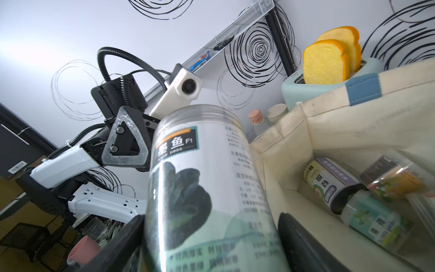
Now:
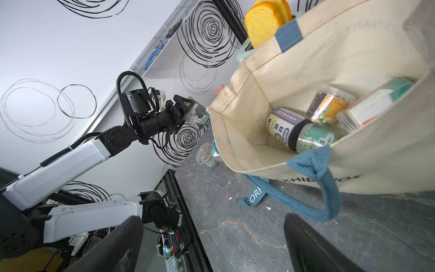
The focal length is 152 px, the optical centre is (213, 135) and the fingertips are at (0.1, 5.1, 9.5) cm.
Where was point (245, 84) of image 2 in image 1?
[295, 129]
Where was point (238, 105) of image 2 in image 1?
[282, 148]
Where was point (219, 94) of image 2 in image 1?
[264, 132]
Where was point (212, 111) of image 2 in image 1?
[252, 149]
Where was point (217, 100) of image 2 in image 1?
[260, 140]
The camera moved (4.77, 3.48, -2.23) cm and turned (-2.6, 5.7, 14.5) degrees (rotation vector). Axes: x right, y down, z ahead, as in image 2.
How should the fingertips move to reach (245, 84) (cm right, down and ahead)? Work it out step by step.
Same point in image 1: (295, 129)
Lens distortion: small
Without the rotation = (295, 129) rotated by (2.6, -5.7, -14.5) degrees = (272, 105)
Shift in x = 272 − 245 = 27 px
Pixels from centre = 272 − 213 = 59 px
Depth = (focal length × move right − pixels from centre × move ahead) / shift = (152 × 4.77 − 59 × (-2.23)) / 27 = (725.04 − (-131.57)) / 27 = 856.61 / 27 = 31.7 cm
Right of the camera ≈ 6.7 cm
Down from the camera ≈ -9.8 cm
Offset = (right, down, depth) − fingertips = (6.7, -9.8, 31.7) − (0.1, 5.1, 9.5) = (6.6, -14.9, 22.2) cm
Between the fingers? no
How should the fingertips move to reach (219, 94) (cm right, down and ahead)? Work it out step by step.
Same point in image 1: (264, 132)
Lens distortion: small
Without the rotation = (264, 132) rotated by (2.6, -5.7, -14.5) degrees = (245, 115)
Shift in x = 245 − 219 = 26 px
Pixels from centre = 245 − 213 = 32 px
Depth = (focal length × move right − pixels from centre × move ahead) / shift = (152 × 4.77 − 32 × (-2.23)) / 26 = (725.04 − (-71.36)) / 26 = 796.4 / 26 = 30.6 cm
Right of the camera ≈ 1.3 cm
Down from the camera ≈ -7.7 cm
Offset = (right, down, depth) − fingertips = (1.3, -7.7, 30.6) − (0.1, 5.1, 9.5) = (1.2, -12.8, 21.1) cm
Between the fingers? no
